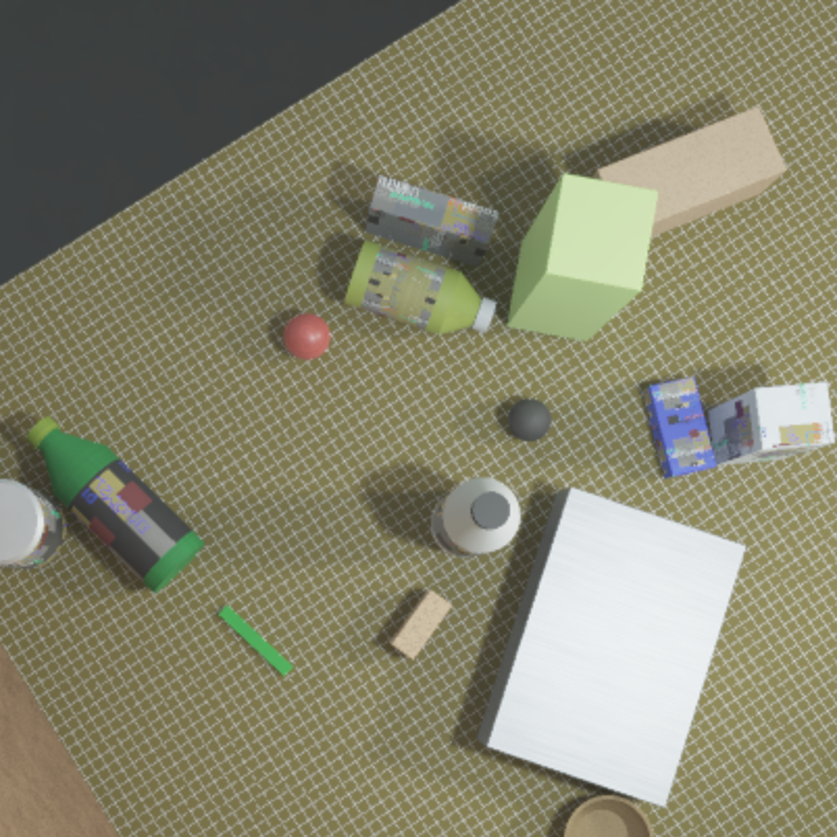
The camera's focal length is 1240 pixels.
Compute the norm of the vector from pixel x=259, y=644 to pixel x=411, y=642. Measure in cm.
14.0
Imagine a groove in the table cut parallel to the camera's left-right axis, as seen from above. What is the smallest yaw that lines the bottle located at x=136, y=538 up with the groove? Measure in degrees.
44
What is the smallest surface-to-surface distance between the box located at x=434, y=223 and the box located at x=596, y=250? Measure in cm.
3.3
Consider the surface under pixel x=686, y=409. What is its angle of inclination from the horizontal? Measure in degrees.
0
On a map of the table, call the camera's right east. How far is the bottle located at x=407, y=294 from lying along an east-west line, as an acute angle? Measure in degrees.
18
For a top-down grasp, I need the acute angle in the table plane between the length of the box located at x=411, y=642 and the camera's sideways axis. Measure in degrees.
55
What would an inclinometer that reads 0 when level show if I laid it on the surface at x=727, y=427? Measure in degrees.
90
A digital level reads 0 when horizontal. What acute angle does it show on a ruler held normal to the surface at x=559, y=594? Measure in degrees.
90
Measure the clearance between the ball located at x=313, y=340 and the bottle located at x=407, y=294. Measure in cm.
2.5
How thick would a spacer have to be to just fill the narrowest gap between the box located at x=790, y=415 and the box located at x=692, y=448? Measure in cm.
0.7
